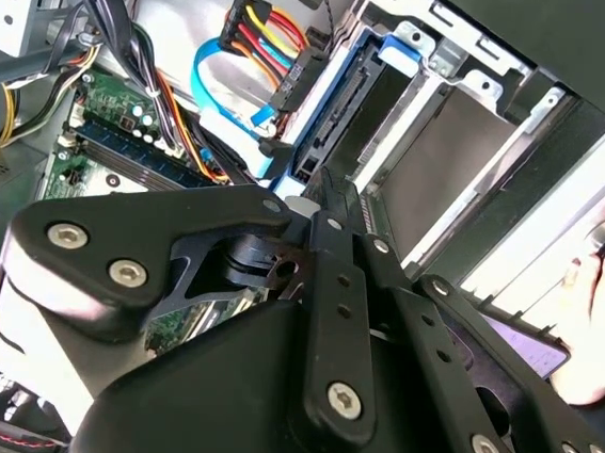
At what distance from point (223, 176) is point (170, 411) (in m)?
0.268

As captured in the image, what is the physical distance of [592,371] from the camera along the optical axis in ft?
1.403

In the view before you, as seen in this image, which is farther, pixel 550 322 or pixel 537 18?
pixel 550 322

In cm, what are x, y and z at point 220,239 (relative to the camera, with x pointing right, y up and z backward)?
(-1.9, -0.3, -10.0)

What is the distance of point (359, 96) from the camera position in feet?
0.603

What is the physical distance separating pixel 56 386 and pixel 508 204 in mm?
176

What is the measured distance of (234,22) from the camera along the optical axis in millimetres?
168

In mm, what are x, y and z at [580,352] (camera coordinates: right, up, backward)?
(279, -126, -420)

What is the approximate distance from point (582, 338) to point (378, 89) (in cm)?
36.1

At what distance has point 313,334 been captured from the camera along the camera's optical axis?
0.244 feet

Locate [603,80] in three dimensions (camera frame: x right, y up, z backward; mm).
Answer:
(112, 55, -156)

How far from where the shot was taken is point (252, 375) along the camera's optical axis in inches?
2.72

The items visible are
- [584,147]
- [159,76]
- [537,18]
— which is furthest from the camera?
[159,76]

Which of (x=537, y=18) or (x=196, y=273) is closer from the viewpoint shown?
(x=196, y=273)

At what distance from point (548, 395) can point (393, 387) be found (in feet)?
0.132

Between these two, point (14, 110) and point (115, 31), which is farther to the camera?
point (14, 110)

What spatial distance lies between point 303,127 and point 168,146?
14.7 centimetres

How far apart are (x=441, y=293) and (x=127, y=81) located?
302 mm

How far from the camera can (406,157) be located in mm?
338

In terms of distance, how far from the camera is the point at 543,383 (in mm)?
97

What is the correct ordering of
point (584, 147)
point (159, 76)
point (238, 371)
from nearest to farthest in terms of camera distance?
1. point (238, 371)
2. point (584, 147)
3. point (159, 76)

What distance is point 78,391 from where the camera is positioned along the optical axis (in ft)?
0.204

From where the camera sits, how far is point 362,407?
0.065m
